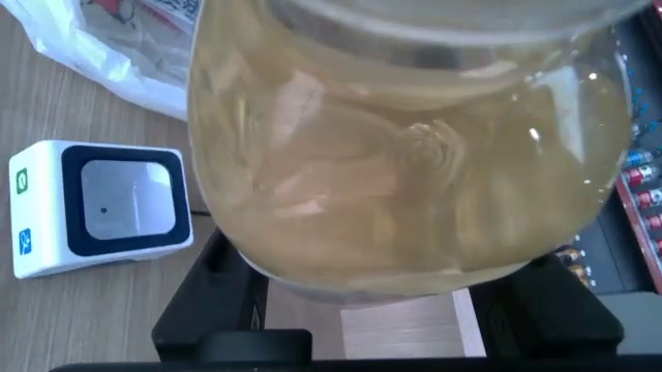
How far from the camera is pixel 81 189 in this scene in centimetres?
25.3

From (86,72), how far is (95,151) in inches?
3.70

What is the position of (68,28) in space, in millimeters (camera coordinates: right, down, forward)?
(-208, -125, 267)

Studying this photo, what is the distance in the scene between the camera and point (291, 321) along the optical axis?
1.474ft

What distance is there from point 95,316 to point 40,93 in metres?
0.20

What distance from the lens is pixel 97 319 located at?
28.5 centimetres

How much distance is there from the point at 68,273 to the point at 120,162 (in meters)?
0.10

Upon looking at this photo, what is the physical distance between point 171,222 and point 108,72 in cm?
14.0

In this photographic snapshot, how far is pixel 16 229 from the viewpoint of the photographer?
250 mm

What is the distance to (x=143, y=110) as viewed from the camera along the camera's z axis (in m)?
0.38

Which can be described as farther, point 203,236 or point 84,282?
point 203,236

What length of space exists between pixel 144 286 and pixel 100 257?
85mm

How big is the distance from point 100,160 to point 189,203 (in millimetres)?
122

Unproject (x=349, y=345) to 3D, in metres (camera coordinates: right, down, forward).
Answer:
(0.028, 0.236, 0.493)

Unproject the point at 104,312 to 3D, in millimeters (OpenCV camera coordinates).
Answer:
(-195, 111, 291)

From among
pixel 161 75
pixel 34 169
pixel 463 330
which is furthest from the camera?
pixel 161 75

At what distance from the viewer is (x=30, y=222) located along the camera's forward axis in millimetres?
243

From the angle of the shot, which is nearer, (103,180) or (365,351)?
(103,180)

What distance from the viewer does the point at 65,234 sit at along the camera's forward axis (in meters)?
0.24

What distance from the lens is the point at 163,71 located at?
41.0cm

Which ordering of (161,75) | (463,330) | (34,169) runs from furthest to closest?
(161,75) > (463,330) > (34,169)

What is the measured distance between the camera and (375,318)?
0.48m

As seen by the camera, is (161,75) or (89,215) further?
(161,75)
